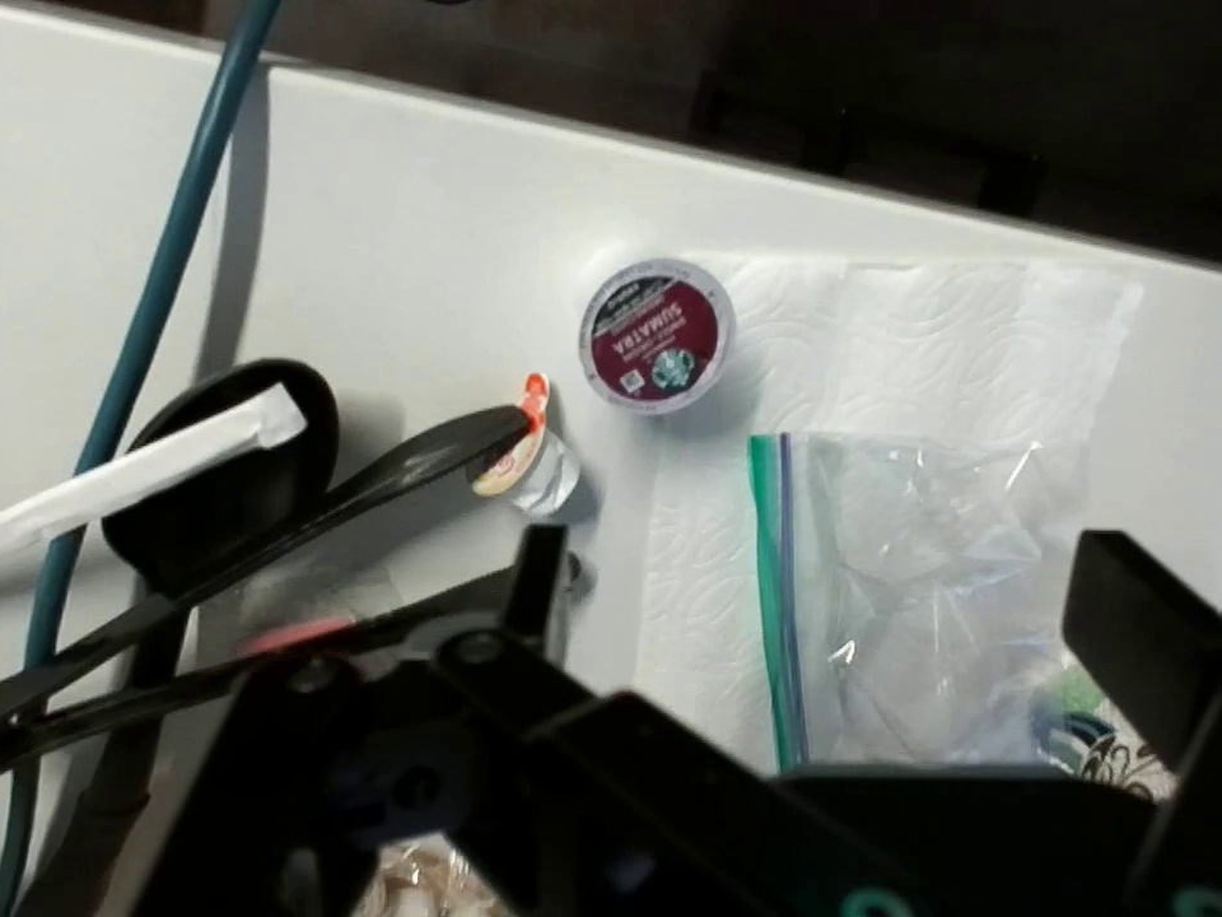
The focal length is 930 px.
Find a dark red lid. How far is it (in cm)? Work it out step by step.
Position in the image: (657, 336)
Opposite edges: (636, 413), (672, 259)
Size in pixels = √((672 - 636)² + (413 - 259)²) = 158 px
Real size ≈ 5.1 cm
Depth = focal length × real size / size in pixels = 930 × 5.1 / 158 = 30.0 cm
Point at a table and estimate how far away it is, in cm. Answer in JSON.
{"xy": [392, 215], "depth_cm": 29.4}
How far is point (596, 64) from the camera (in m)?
1.081
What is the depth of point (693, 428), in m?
0.352
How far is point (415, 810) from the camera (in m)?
0.115
